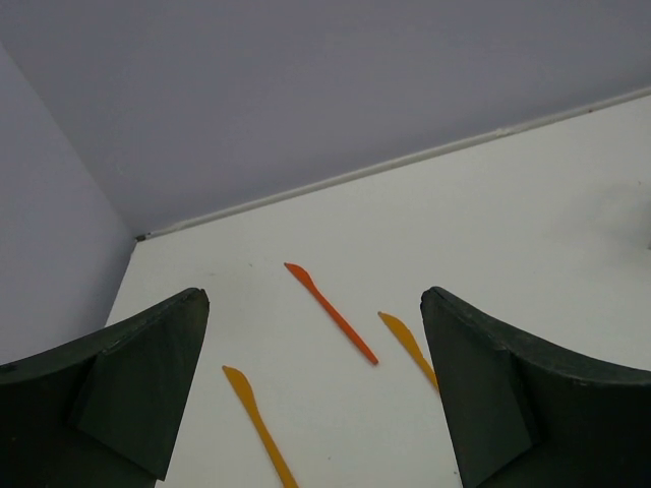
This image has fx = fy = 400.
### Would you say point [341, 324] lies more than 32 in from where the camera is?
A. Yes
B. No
B

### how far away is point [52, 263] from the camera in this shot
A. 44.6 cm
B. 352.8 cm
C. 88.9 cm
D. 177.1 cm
A

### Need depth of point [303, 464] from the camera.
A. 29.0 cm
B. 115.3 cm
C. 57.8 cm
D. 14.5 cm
A

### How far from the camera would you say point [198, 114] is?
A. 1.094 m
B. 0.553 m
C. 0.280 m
B

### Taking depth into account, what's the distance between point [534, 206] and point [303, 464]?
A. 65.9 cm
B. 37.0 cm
B

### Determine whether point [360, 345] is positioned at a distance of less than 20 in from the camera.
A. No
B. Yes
B

